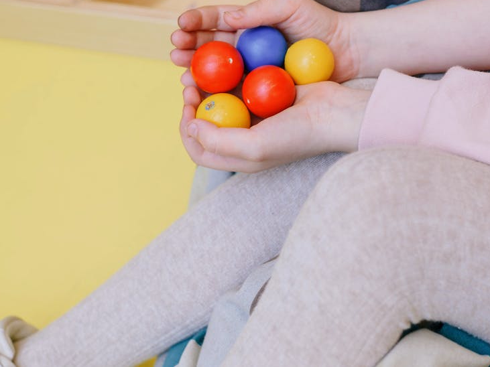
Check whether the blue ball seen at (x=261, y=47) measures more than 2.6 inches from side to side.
No.

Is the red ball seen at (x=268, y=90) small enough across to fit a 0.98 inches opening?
No.

